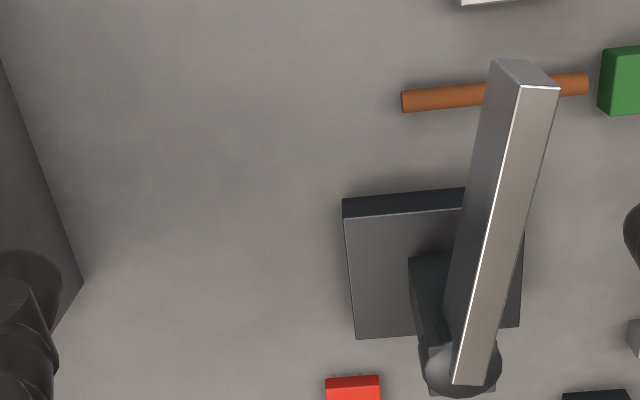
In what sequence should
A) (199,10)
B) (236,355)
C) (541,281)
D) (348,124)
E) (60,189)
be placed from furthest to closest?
(236,355) > (541,281) > (60,189) > (348,124) > (199,10)

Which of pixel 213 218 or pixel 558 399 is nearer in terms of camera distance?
pixel 213 218

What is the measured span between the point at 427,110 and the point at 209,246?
24.8 cm

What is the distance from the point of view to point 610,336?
607mm

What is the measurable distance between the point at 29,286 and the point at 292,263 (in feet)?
1.490

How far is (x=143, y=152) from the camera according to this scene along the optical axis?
1.688 feet

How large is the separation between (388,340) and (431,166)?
0.208m

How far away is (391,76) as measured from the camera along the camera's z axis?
479 millimetres

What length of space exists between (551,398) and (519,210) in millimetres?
409

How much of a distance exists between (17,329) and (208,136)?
0.409m

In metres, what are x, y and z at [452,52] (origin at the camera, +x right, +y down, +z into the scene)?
(0.109, -0.122, 0.470)

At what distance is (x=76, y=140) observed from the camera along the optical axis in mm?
510

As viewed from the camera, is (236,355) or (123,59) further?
(236,355)

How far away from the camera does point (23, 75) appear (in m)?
0.483

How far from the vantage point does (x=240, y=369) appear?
2.085ft

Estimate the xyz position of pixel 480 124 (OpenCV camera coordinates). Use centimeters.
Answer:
(10.4, -4.9, 37.0)

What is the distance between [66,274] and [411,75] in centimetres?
37.3

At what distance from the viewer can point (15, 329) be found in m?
0.108

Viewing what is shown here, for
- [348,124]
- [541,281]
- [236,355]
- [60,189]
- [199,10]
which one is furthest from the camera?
[236,355]

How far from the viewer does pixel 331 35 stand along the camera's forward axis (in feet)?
1.523

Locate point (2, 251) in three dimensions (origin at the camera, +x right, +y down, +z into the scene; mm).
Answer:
(-75, 12, 134)

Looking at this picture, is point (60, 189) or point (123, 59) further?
point (60, 189)

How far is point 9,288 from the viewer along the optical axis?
0.387 ft
